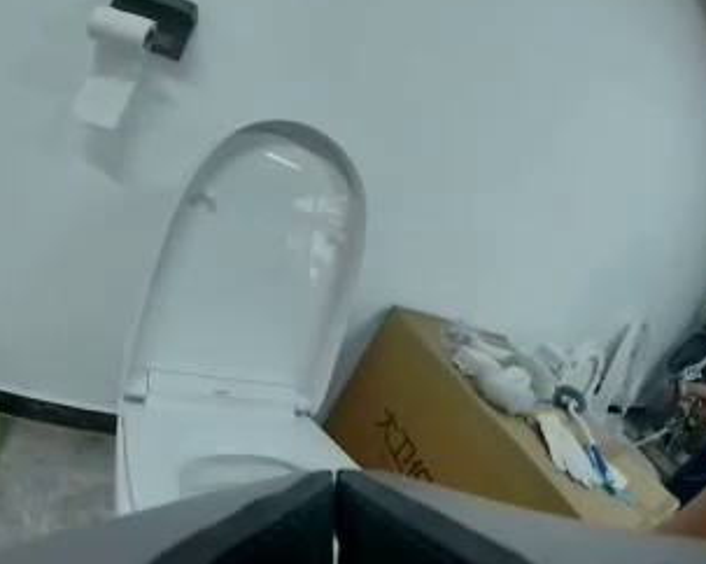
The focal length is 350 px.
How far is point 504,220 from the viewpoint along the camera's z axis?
3.400ft

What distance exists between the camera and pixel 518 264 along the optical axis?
44.90 inches

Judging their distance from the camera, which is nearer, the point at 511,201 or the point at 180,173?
the point at 180,173

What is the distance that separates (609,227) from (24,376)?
2039mm

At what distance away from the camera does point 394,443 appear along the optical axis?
82.4 centimetres

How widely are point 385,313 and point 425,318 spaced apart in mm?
121

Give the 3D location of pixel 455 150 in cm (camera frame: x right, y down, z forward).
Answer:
(26.7, -34.3, 87.9)

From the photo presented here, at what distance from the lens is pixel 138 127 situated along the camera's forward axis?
0.61 metres

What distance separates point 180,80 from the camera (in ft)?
1.98

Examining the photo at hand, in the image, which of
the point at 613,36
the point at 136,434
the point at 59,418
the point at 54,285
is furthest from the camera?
the point at 613,36

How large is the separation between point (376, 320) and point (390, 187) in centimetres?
38.7

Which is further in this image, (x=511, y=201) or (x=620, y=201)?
(x=620, y=201)

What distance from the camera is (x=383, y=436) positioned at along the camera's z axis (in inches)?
34.26

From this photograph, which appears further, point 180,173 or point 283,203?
point 180,173

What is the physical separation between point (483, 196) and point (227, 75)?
72.6 cm

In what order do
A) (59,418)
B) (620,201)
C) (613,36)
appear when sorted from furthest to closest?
(620,201), (613,36), (59,418)

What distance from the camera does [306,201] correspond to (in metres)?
0.62

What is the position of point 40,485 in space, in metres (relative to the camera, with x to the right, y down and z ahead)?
(-0.779, 0.507, 0.607)

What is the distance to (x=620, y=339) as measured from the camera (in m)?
1.73

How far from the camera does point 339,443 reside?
3.336 feet

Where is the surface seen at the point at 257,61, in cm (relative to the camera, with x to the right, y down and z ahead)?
(-18.7, -45.0, 63.9)

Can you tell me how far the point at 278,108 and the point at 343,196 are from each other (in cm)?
25.1

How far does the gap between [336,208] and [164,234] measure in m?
0.31
